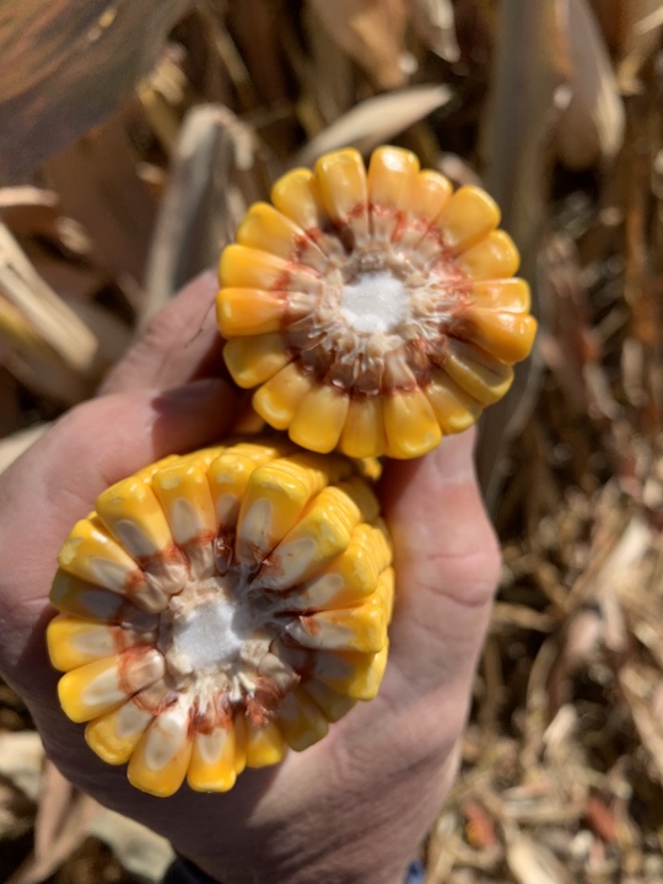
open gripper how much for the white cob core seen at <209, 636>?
1.1 centimetres
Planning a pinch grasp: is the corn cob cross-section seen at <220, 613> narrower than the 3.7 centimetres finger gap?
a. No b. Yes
a
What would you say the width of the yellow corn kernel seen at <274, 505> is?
0.8 centimetres
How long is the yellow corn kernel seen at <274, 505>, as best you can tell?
1.7 centimetres
